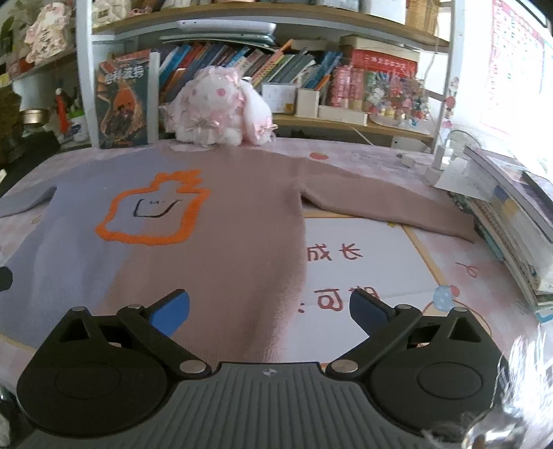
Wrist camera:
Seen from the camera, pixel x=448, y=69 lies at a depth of 17.6 in.
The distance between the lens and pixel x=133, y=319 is 2.9 in.
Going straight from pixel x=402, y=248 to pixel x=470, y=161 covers 8.7 in.
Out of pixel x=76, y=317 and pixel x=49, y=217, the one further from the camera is pixel x=49, y=217.
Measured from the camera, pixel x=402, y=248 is 11.2 in away.
